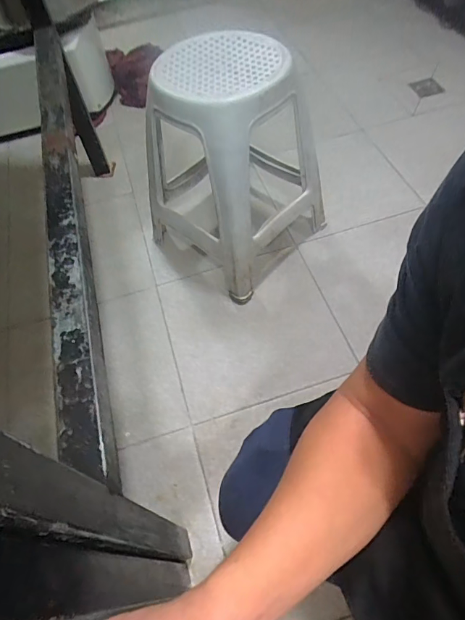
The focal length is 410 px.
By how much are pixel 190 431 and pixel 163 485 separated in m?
0.117

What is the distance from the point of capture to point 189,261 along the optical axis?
1166 mm

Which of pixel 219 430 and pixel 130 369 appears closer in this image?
pixel 219 430

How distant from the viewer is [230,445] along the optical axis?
2.851ft

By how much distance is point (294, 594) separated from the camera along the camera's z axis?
32.4 cm

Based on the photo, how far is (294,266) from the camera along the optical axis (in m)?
1.081

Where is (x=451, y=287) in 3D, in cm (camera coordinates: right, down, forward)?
(13.0, -1.4, 24.4)

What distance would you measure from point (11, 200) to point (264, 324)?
42.72 inches

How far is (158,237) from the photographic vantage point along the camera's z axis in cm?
114.6

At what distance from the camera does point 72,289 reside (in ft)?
1.844

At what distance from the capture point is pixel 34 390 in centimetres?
97.2

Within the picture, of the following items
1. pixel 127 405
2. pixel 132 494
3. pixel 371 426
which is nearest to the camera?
pixel 371 426

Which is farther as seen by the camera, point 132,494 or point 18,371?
point 18,371

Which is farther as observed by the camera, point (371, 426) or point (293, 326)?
point (293, 326)

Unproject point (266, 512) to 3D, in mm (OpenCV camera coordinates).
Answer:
(29, 173, 352)

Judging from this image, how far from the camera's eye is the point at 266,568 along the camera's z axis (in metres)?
0.319

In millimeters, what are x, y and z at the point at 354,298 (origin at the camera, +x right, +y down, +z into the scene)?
(308, -30, 1042)

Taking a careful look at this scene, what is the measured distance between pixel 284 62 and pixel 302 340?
22.98 inches

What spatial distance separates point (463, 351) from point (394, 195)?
1101 millimetres

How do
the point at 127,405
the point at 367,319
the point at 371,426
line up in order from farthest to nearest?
the point at 367,319 → the point at 127,405 → the point at 371,426

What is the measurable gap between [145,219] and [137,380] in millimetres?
506

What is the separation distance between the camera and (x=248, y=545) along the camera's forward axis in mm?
332

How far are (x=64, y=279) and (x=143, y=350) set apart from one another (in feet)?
1.482
